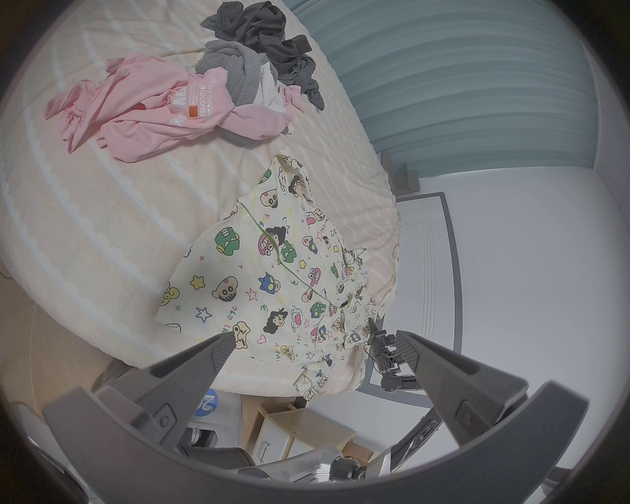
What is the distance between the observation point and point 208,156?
0.785ft

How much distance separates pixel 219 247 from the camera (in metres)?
0.25

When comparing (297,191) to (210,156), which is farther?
(297,191)

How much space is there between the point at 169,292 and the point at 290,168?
0.33 metres

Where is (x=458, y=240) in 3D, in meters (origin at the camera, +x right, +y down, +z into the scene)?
(0.942, -0.075, 0.899)

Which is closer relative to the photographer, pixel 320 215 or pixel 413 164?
pixel 320 215

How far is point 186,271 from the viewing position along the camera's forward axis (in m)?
0.21

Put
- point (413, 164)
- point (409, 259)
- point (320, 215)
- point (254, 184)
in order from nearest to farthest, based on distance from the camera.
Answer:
1. point (254, 184)
2. point (320, 215)
3. point (409, 259)
4. point (413, 164)

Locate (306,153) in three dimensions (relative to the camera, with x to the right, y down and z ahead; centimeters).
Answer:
(-2.0, -28.7, 45.1)

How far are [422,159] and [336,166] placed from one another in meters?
1.31

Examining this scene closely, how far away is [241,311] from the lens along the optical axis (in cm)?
27.8

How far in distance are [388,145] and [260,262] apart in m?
1.62

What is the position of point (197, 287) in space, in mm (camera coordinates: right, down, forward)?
(-175, 54, 223)

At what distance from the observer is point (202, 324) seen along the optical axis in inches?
8.64

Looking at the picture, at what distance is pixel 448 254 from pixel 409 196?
0.67 metres

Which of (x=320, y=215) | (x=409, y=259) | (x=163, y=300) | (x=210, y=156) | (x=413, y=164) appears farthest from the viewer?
(x=413, y=164)

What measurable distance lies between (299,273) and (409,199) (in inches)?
53.52

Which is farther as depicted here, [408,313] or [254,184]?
[408,313]

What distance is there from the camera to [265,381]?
0.31 m

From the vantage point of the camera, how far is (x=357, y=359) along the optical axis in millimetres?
650

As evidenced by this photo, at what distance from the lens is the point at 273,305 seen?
335mm

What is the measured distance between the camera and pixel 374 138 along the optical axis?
4.206 feet

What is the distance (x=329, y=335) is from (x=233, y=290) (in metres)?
0.33
